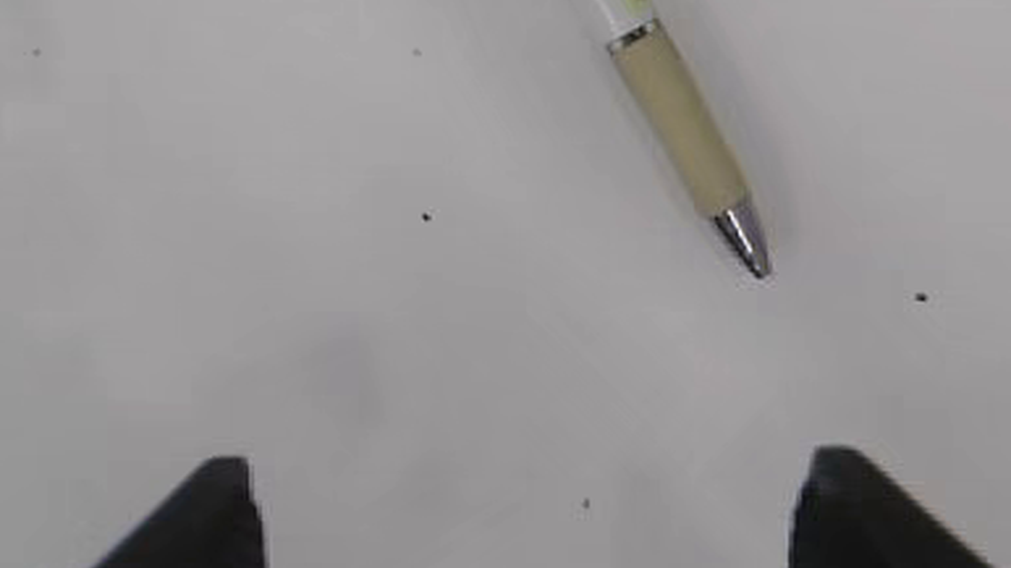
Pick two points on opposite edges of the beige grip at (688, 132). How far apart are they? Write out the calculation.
Real size ≈ 3.7 cm
Edges: (637, 40), (730, 207)
Size in pixels = √((730 − 637)² + (207 − 40)²) = 191 px
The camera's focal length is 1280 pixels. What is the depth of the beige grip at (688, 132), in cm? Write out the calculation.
Distance from the camera = focal length × real size ÷ size in pixels = 1280 × 3.7 ÷ 191 = 24.8 cm
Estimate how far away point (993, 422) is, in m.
0.263
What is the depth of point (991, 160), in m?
0.256
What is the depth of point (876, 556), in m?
0.096
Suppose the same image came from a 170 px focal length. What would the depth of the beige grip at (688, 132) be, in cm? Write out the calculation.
Distance from the camera = focal length × real size ÷ size in pixels = 170 × 3.7 ÷ 191 = 3.3 cm
